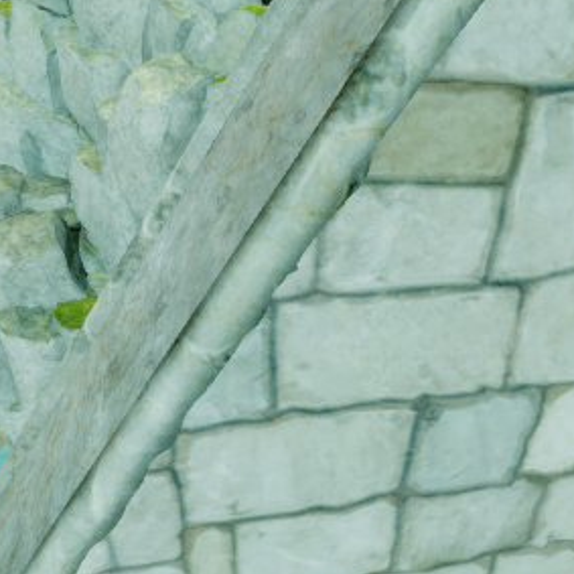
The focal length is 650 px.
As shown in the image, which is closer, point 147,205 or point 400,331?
point 400,331

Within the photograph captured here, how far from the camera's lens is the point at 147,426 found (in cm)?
122

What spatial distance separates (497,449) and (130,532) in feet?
2.75

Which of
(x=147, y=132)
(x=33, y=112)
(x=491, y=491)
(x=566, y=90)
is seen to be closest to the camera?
(x=566, y=90)

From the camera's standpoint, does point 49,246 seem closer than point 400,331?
No

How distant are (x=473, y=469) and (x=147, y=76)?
1655cm

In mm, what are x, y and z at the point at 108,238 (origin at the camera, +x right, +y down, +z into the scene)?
(-4502, -1087, 18007)

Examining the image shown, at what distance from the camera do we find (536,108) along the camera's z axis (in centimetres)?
106

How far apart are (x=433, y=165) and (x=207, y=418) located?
0.61 meters

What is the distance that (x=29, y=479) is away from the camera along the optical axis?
1.91 meters

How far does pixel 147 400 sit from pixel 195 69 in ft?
56.8

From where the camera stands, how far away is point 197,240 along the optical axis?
1493 mm

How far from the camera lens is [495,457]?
4.76ft

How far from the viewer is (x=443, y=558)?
5.29 feet

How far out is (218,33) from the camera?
1753 cm

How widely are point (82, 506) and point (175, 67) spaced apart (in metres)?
17.3

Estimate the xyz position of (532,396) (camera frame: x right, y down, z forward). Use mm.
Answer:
(551, 245, 1380)

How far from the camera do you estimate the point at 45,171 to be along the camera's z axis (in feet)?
71.3

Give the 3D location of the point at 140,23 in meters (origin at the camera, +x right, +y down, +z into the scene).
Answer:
(-3.65, -6.65, 19.09)

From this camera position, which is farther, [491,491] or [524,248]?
[491,491]

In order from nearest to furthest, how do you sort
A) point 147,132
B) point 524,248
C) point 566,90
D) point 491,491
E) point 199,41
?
point 566,90, point 524,248, point 491,491, point 147,132, point 199,41

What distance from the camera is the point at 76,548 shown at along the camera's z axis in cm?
133

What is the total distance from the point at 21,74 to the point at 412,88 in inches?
886
